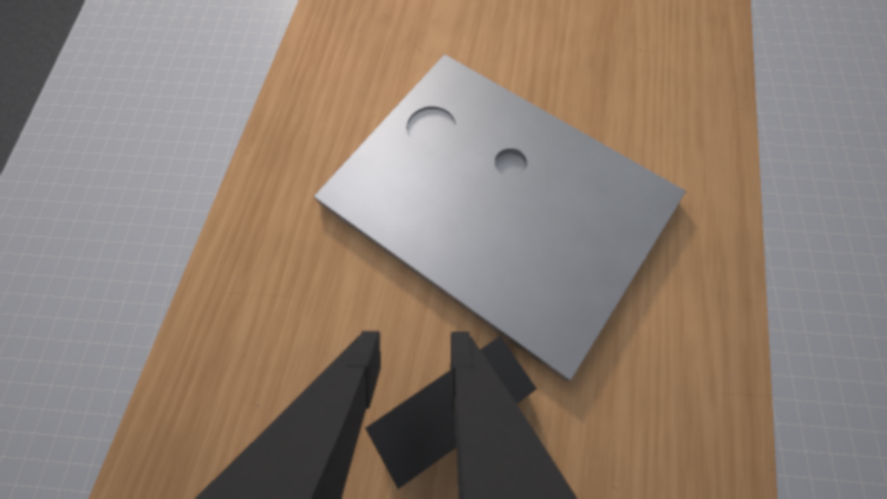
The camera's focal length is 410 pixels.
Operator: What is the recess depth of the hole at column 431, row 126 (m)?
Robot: 0.003 meters
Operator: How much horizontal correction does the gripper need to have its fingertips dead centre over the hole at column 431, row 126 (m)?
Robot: 0.149 meters
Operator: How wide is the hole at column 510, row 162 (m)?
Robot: 0.021 meters
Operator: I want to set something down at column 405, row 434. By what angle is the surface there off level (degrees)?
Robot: 0°
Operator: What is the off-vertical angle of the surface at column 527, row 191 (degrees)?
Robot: 90°
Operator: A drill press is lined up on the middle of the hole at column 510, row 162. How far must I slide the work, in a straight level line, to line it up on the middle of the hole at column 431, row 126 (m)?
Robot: 0.058 meters
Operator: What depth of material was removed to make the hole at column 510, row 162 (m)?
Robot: 0.006 meters
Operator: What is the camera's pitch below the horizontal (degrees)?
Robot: 71°
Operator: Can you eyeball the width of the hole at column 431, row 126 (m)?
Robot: 0.033 meters
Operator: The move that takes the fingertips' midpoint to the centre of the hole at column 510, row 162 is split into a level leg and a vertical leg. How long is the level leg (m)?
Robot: 0.133 meters
